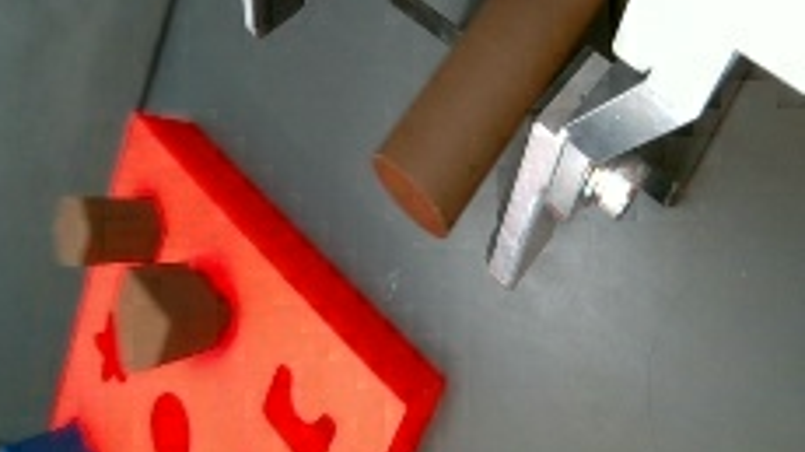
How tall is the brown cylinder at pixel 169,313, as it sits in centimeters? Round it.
10 cm
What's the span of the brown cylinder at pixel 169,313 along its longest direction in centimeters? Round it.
6 cm
